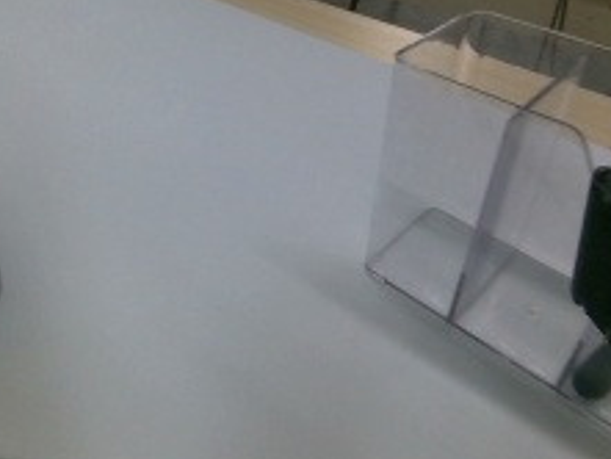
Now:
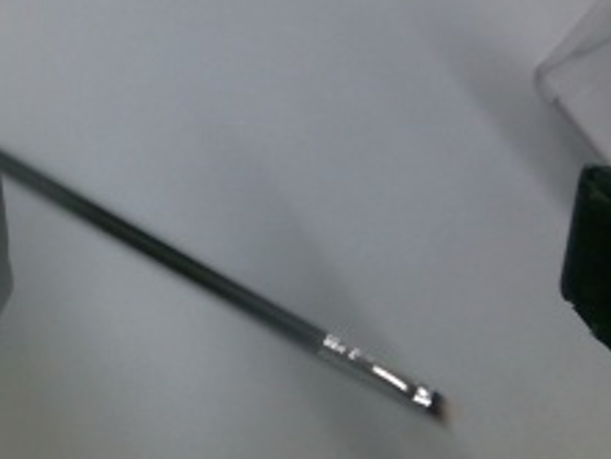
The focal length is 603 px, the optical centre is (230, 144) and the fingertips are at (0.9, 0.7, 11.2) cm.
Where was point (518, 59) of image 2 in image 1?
[347, 260]
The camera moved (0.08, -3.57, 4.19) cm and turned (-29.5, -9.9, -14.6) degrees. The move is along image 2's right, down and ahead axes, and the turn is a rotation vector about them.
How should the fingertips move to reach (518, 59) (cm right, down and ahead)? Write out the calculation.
In image 1: (347, 260)
Lens distortion: small
Corrected for the turn = (347, 260) rotated by (29.5, 9.9, 14.6) degrees = (471, -15)
Shift in y = -15 - 59 = -74 px
Pixels from centre = -15 - 144 = -159 px
Depth = (focal length × move down - pixels from centre × move ahead) / shift = (603 × (-3.57) - (-159) × 4.19) / (-74) = (-2152.71 - (-666.21)) / (-74) = -1486.5 / (-74) = 20.1 cm
Right of the camera = (x - centre x) × depth / focal length = (518 - 230) × 20.1 / 603 = 9.6 cm
Down from the camera = (y - centre y) × depth / focal length = (59 - 144) × 20.1 / 603 = -2.8 cm
From the fingertips = (right, down, depth) - fingertips = (9.6, -2.8, 20.1) - (0.9, 0.7, 11.2) = (8.7, -3.5, 8.9) cm
If I closed now, would that point be between the fingertips? no
